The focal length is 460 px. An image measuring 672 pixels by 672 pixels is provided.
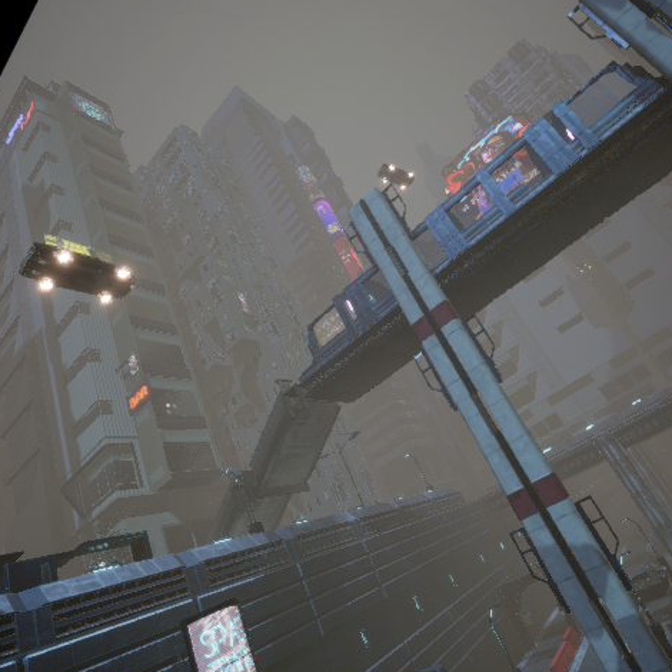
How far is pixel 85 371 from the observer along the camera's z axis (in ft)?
152

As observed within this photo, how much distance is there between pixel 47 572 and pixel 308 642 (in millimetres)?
11331

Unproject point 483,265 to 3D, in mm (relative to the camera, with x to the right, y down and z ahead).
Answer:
(7365, -3418, 22429)

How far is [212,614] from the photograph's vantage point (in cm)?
1832

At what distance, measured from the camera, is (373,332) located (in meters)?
25.4

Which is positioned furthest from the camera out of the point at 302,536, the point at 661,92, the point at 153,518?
the point at 153,518

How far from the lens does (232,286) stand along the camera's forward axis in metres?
65.4

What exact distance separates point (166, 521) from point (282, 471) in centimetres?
1766

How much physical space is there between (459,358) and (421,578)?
17.7 metres

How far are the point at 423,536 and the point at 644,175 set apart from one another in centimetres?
2652

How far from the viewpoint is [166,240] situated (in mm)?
80070

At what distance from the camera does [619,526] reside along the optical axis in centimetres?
7217

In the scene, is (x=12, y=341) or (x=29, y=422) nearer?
(x=29, y=422)

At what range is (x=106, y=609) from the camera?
16255 millimetres

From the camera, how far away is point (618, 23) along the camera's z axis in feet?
62.6

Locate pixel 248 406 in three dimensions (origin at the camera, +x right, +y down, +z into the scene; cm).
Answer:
(-1177, 988, 6274)

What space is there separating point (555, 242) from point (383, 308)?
951 cm

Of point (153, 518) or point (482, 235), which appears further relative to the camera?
point (153, 518)

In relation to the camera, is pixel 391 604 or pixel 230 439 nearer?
pixel 391 604

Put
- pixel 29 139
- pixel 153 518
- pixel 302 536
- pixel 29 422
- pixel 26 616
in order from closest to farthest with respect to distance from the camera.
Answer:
pixel 26 616, pixel 302 536, pixel 153 518, pixel 29 422, pixel 29 139

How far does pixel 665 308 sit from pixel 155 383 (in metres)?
75.7

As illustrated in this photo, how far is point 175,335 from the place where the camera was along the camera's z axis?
2086 inches

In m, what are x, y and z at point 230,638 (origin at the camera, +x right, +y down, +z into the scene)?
(-4.26, 12.40, 18.17)
